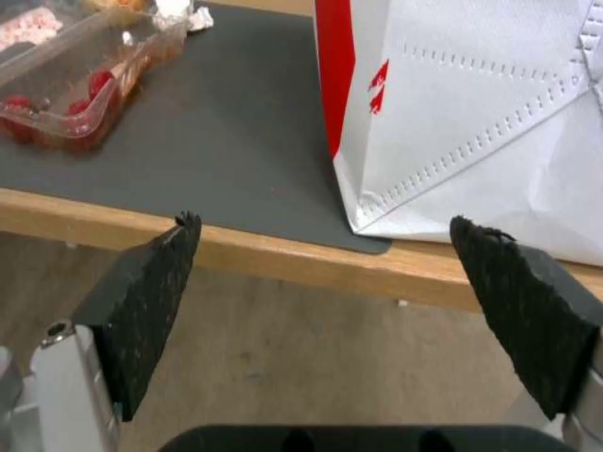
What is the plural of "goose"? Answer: Geese
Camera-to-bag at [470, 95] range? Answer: 16.3 cm.
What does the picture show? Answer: A robot gripper's two dark fingers are in front of a table holding a white and red bag and a clear plastic container with red items in it.
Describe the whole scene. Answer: A table with a dark grey top and a light wooden edge holds a white bag with a red side on the right and a clear plastic container with red items at the upper left. Two black-covered gripper fingers reach in from the lower corners. Below the table edge is a plain brownish floor.
